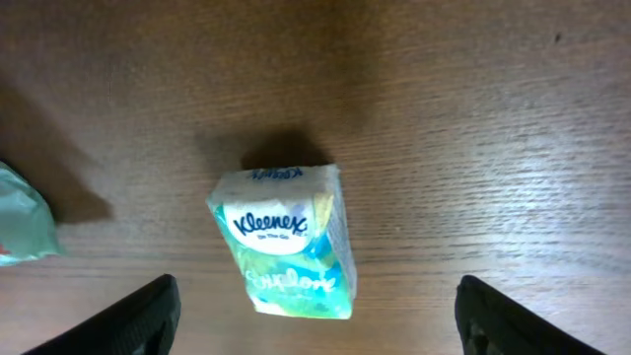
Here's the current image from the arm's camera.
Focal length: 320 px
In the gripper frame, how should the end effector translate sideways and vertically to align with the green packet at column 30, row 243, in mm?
Move the gripper 156 mm to the left and 35 mm down.
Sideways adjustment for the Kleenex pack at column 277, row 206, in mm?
Should be 12 mm to the left.
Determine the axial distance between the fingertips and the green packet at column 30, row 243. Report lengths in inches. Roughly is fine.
Something like 3 in.
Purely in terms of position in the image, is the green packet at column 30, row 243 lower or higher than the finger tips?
The green packet at column 30, row 243 is higher in the image.
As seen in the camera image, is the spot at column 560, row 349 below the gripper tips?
Yes.
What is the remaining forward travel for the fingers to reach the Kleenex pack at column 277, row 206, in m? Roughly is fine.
0.03 m from the fingertips.
